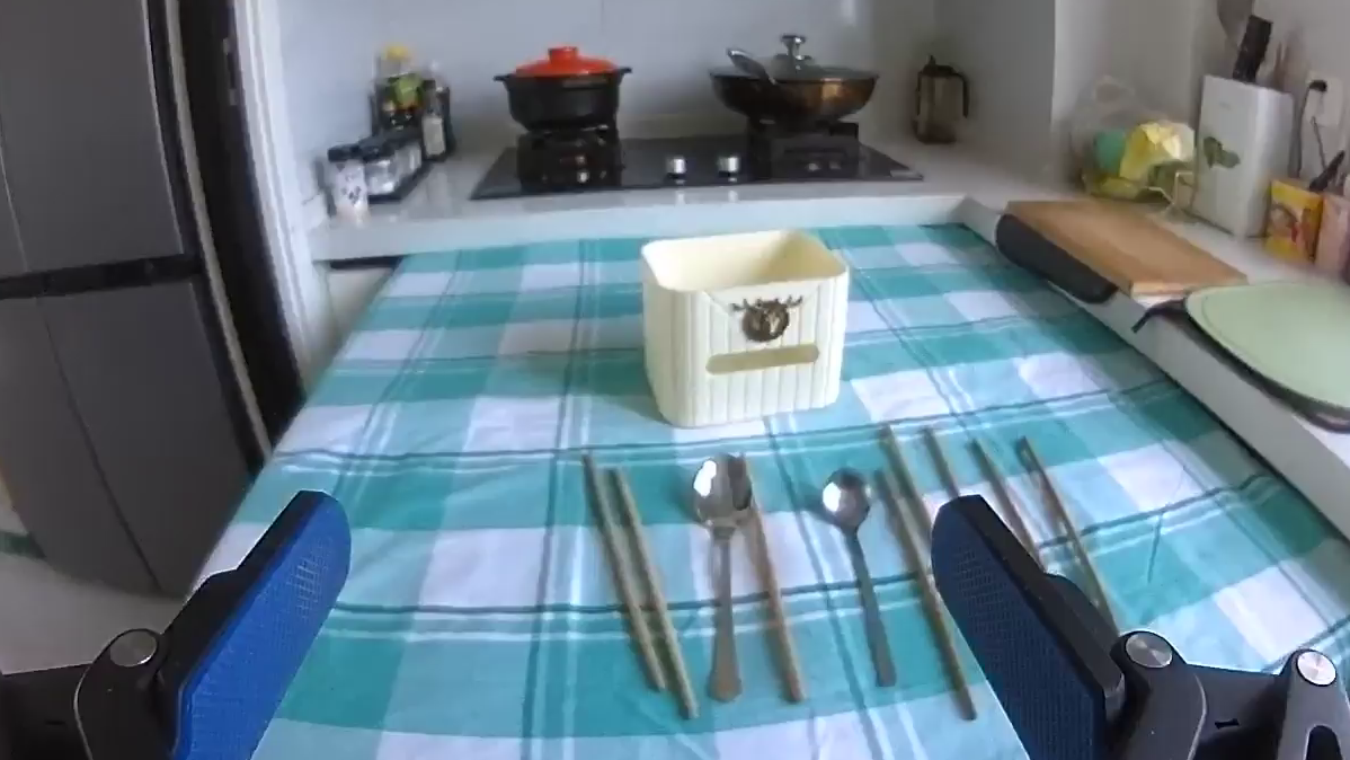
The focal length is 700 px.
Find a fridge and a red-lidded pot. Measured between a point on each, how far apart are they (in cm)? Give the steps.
Fridge: pixel (100, 371), depth ≈ 100.3 cm
Red-lidded pot: pixel (564, 91), depth ≈ 117.1 cm
Difference across the image ≈ 99.4 cm
Depth difference = 117.1 - 100.3 = 16.8 cm
Distance = sqrt(difference across the image^2 + depth difference^2) = sqrt(99.4^2 + 16.8^2) = 100.8 cm
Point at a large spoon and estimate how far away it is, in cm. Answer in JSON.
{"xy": [845, 493], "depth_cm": 46.4}
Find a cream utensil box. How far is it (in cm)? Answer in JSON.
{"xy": [745, 315], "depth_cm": 54.8}
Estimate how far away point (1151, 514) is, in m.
0.411
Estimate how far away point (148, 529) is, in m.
1.141
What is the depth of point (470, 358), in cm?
71.8
